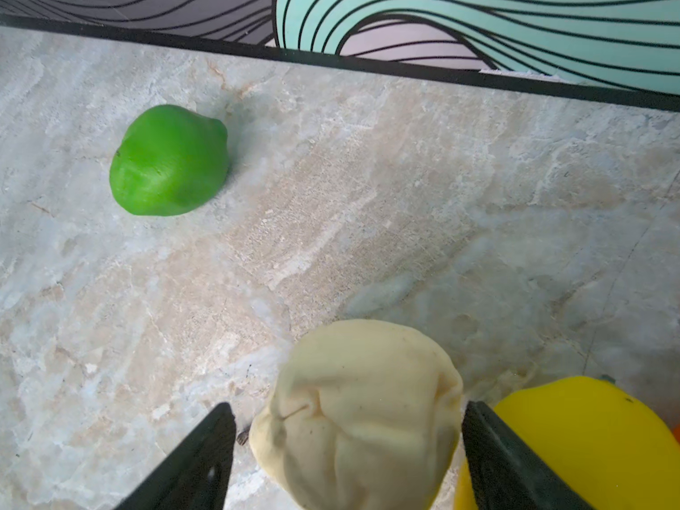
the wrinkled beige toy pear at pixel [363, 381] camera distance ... 9 cm
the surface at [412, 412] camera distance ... 9 cm
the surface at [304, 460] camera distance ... 9 cm
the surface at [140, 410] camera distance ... 17 cm
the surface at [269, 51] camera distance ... 22 cm
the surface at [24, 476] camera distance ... 17 cm
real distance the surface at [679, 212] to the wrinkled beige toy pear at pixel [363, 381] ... 17 cm
